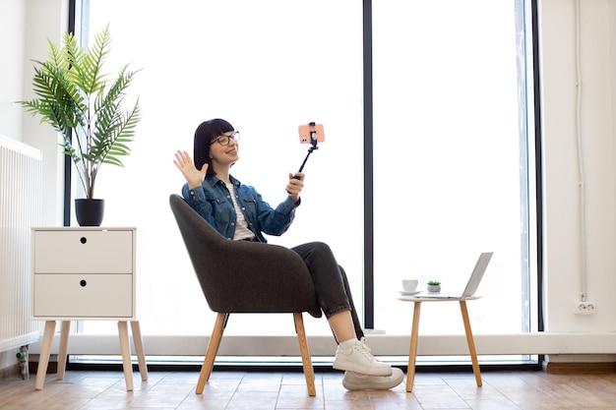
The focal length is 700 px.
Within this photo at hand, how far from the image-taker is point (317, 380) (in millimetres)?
2959

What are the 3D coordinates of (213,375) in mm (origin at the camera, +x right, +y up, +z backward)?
(-420, -752, -3109)

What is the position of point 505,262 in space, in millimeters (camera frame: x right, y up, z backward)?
(947, -274, -3377)

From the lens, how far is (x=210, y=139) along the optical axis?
290 cm

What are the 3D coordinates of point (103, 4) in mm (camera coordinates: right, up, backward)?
(-1002, 985, -3453)

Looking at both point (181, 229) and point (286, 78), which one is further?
point (286, 78)

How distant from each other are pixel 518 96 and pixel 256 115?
1279mm

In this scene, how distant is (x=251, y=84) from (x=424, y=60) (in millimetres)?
851

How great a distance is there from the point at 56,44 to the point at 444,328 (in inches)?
87.8

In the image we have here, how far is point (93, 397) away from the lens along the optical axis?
2.60m

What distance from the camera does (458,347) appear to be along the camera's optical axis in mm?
3168

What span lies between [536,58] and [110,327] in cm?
239

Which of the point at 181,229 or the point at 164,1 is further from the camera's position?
the point at 164,1

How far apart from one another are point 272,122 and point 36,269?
1268mm

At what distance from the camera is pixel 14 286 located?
284cm

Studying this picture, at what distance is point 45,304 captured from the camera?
2740 millimetres

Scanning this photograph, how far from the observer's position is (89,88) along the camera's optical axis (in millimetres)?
2924

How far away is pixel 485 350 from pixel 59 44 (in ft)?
7.94

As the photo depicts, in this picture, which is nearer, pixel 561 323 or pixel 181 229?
pixel 181 229

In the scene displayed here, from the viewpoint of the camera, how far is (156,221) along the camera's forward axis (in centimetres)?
336

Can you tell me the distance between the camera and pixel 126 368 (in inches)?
108
